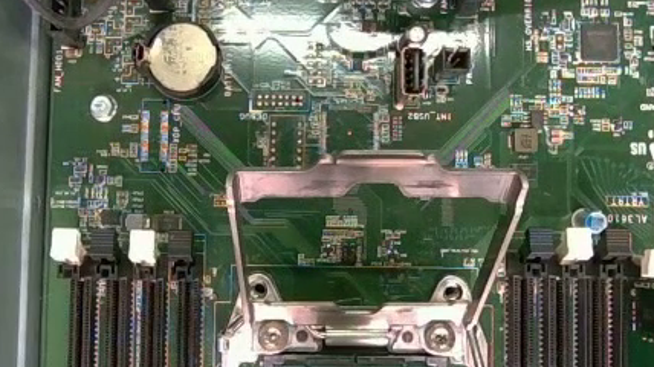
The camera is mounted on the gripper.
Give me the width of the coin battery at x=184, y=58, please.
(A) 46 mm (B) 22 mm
B

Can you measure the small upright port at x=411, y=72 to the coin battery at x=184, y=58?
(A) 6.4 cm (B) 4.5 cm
A

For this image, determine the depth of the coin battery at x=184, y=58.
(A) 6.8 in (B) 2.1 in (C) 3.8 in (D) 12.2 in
A

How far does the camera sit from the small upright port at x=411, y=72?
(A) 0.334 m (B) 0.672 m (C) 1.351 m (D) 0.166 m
D

